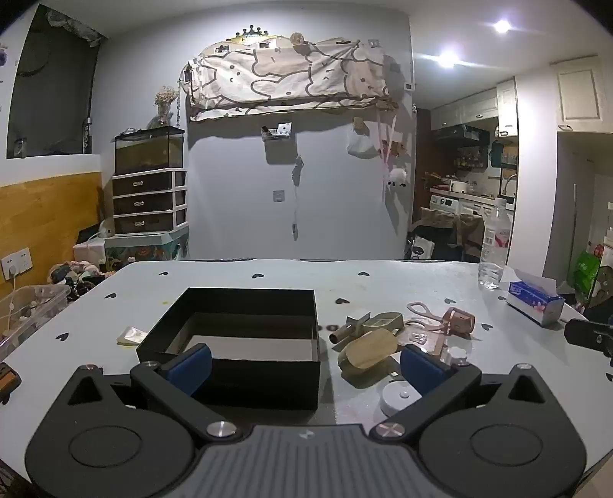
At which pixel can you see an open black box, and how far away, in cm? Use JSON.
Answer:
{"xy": [238, 367], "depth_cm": 27.6}

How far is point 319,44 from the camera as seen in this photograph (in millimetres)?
1071

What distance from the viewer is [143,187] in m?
1.095

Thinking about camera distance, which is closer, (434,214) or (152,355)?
(152,355)

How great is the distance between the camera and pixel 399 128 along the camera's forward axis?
1.238 meters

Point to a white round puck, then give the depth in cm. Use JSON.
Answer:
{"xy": [398, 396], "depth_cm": 30.5}

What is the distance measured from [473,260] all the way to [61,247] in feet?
6.895

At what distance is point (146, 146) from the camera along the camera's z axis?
1077mm

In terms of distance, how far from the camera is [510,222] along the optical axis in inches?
22.88

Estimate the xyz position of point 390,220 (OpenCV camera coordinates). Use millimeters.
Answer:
(435, -306, 1421)

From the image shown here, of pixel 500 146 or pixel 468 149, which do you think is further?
pixel 468 149

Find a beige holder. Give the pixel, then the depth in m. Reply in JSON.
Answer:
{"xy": [383, 321], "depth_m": 0.434}

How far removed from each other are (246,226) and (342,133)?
672 millimetres

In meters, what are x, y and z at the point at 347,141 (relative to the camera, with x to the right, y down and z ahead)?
(0.201, -0.679, 1.274)

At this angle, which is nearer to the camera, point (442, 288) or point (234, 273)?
point (442, 288)

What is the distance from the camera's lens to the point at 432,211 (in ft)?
4.337

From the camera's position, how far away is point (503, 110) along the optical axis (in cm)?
161.1

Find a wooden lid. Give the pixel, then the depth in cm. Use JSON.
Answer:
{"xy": [367, 346], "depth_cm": 35.8}

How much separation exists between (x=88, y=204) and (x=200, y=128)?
0.737 meters

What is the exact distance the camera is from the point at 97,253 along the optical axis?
3.541ft

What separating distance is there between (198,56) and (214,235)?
99.5cm
